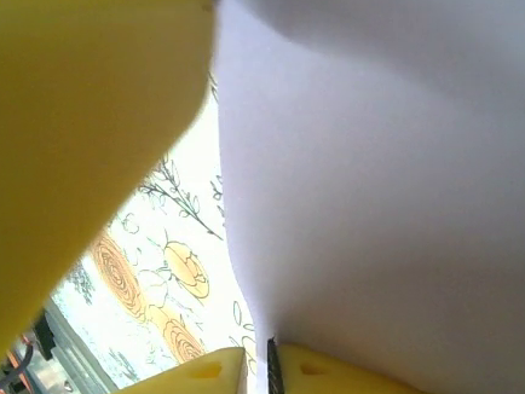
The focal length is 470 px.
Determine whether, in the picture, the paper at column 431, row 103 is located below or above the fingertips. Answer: above
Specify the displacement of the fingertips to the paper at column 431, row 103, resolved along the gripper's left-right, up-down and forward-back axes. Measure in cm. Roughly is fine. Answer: right by 2cm, up by 6cm, back by 2cm
